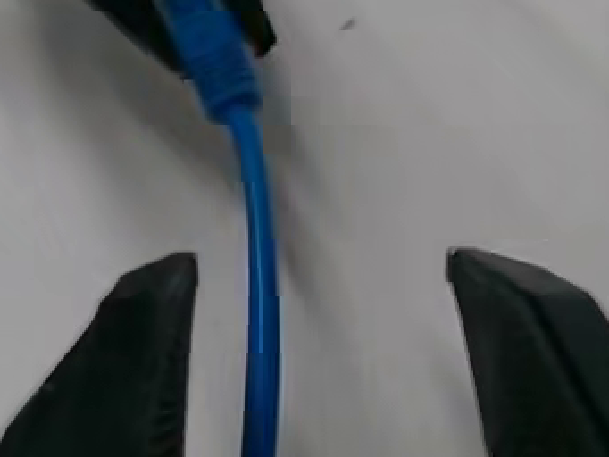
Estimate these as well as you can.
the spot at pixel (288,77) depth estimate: 20.4 centimetres
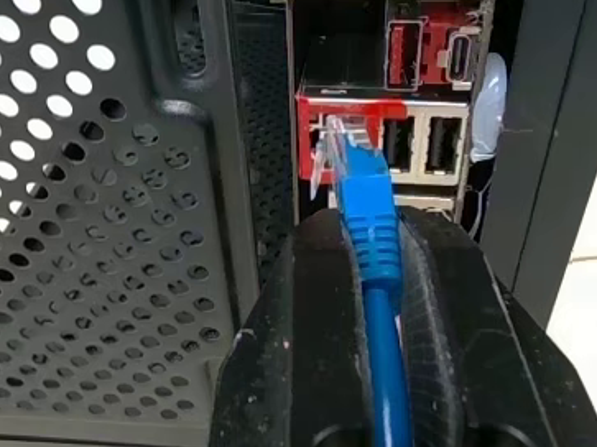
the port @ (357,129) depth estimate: 12.9 centimetres
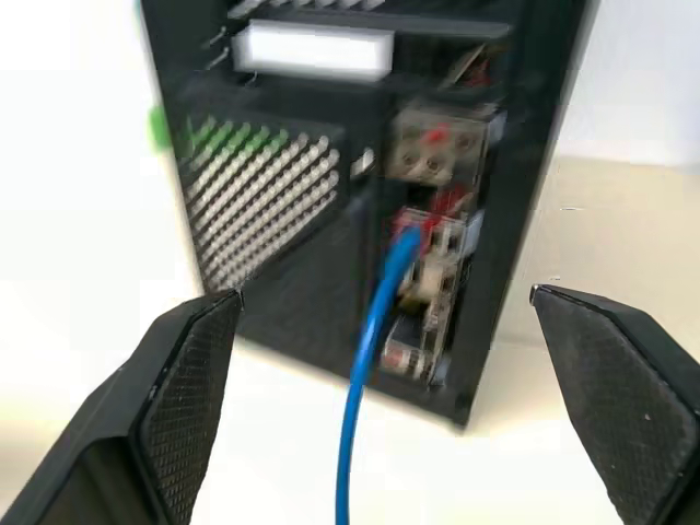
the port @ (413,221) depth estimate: 19.7 centimetres
